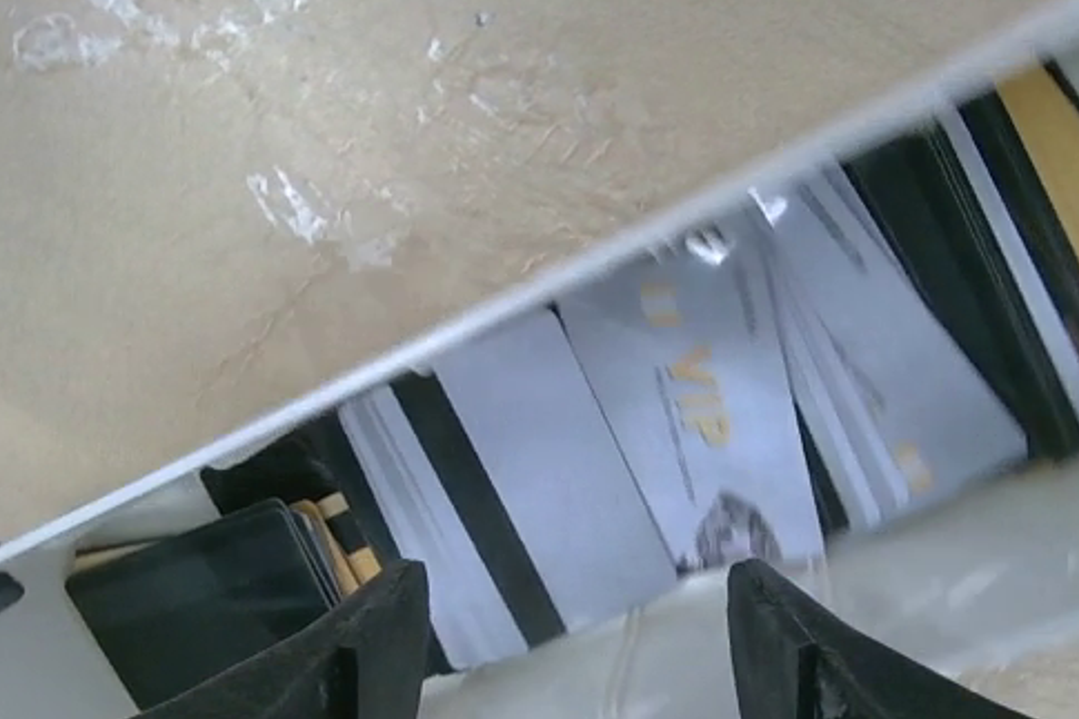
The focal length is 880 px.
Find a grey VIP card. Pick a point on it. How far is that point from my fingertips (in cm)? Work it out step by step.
Where the fingertips would meet: at (577, 574), depth ≈ 15.0 cm
Grey VIP card: at (675, 346), depth ≈ 23.6 cm
Ahead = object depth − fingertip depth = 23.6 − 15.0 = 8.6 cm
Right of the fingertips ≈ 2.6 cm
Down from the fingertips ≈ -5.2 cm
Straight-line distance = √(ahead² + right² + down²) = √(8.6² + 2.6² + (-5.2)²) = 10.4 cm
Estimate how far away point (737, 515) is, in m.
0.245
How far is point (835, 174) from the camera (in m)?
0.217
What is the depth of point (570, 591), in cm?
25.6
